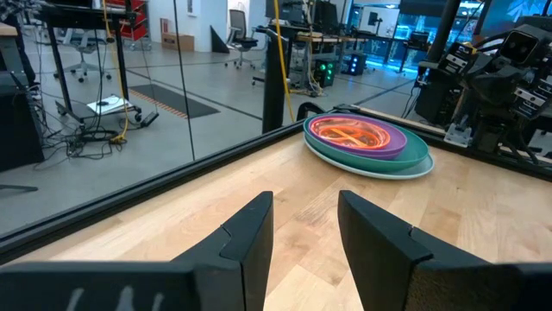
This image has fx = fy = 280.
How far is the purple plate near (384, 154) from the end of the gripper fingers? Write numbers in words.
Forty-two centimetres.
